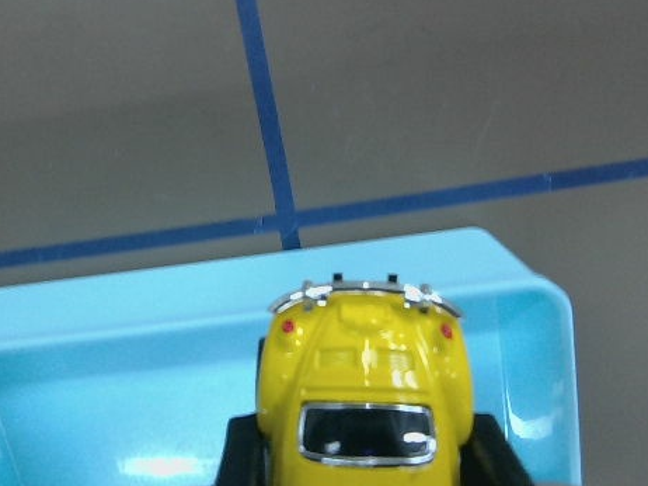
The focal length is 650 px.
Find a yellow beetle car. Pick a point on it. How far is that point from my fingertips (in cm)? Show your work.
Where the fingertips would meet: at (360, 451), depth ≈ 16.0 cm
Yellow beetle car: at (363, 381), depth ≈ 13.2 cm
Forward = object depth − fingertip depth = 13.2 − 16.0 = -2.8 cm
Right of the fingertips ≈ -0.1 cm
Down from the fingertips ≈ -2.4 cm
Straight-line distance = √(forward² + right² + down²) = √((-2.8)² + (-0.1)² + (-2.4)²) = 3.7 cm
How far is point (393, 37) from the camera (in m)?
0.318
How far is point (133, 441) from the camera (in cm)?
39.4
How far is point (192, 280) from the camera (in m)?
0.328
